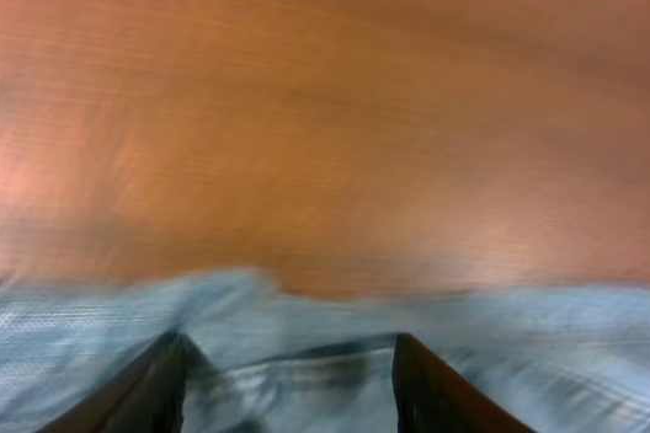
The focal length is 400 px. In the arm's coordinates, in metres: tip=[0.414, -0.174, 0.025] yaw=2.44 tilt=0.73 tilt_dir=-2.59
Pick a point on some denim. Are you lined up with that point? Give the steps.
Denim: pixel (569, 352)
Going straight down, the gripper lands at: (256, 340)
Offset right in the picture ≈ 0.135 m
Offset up in the picture ≈ -0.008 m
Picture right, in the arm's axes = (cos(yaw), sin(yaw)) = (cos(2.44), sin(2.44)) = (-0.764, 0.645)
Picture up, in the arm's axes = (-sin(yaw), cos(yaw)) = (-0.645, -0.764)
Move = offset right × picture right + offset up × picture up = 0.135 × (-0.764, 0.645) + (-0.008) × (-0.645, -0.764) = (-0.098, 0.093) m
Target = tip + move = (0.414, -0.174) + (-0.098, 0.093) = (0.316, -0.081) m
Length of the move = √((-0.098)² + 0.093²) = 0.135 m
Lined up (within 0.02 m)? 0.135 ≥ 0.02, so no
